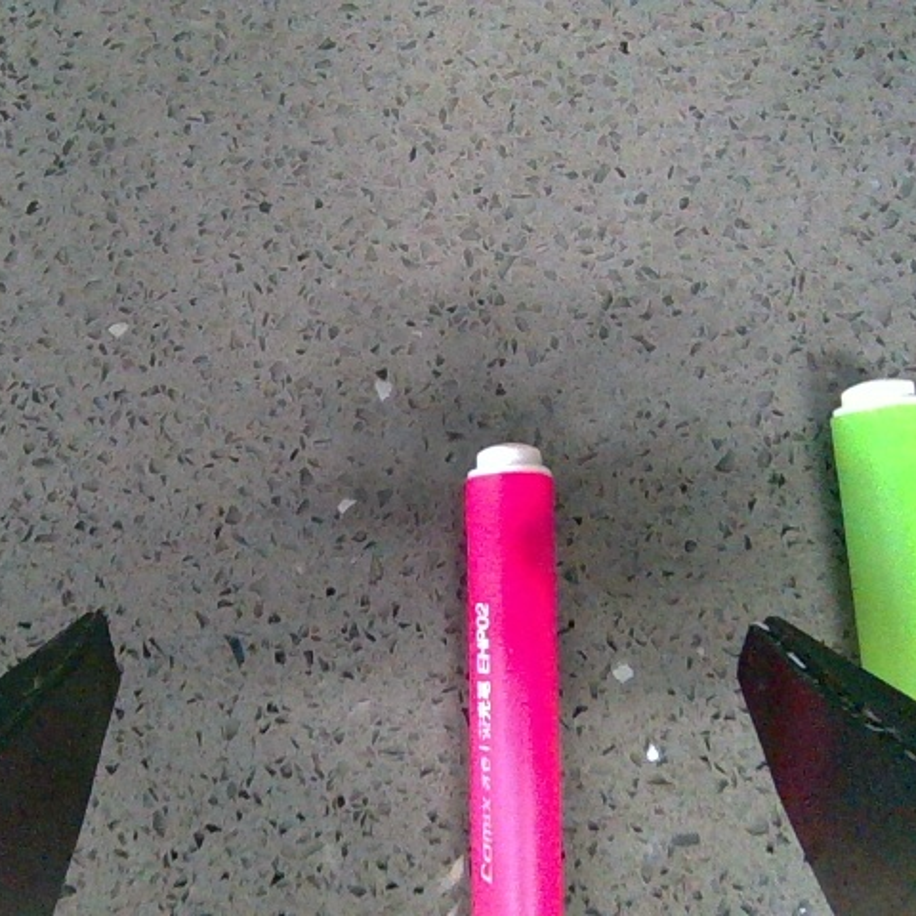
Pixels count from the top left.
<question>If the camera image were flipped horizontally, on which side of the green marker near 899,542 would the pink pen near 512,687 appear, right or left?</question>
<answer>right</answer>
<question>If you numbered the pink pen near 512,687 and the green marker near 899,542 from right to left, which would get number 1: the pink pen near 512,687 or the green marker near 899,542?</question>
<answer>the green marker</answer>
